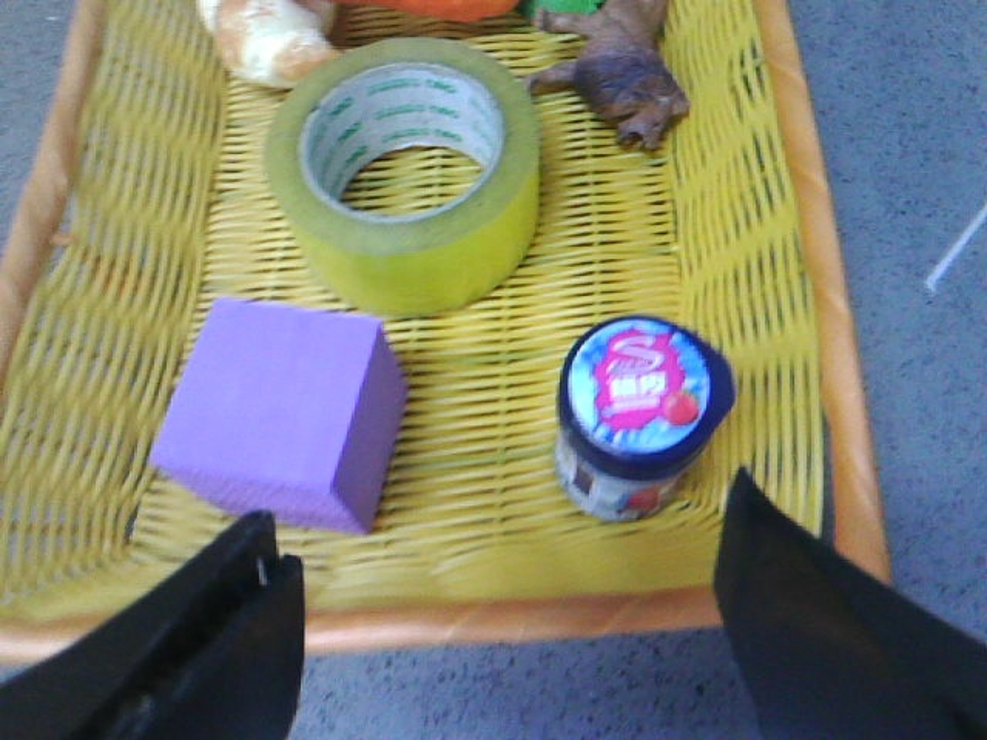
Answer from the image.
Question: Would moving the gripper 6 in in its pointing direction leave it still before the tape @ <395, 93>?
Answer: Yes

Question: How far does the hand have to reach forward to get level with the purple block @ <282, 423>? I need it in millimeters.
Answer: Approximately 118 mm.

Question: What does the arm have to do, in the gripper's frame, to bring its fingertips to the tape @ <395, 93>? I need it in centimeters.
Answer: Measured from the fingertips in gripper coordinates, the tape @ <395, 93> lies 4.6 cm to the left, 6.0 cm up and 25.8 cm forward.

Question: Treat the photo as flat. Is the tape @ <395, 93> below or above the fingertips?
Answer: In the photo, the tape @ <395, 93> is above the fingertips.

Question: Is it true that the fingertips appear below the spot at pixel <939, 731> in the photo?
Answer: No.

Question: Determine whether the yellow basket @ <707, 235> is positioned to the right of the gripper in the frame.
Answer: Yes

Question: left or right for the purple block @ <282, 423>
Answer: Left, I think.

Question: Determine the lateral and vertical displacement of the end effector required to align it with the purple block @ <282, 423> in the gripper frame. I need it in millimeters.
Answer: It's 69 mm to the left and 34 mm down in the gripper's frame.

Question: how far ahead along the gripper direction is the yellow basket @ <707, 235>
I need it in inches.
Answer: 8.5 in from the fingertips.

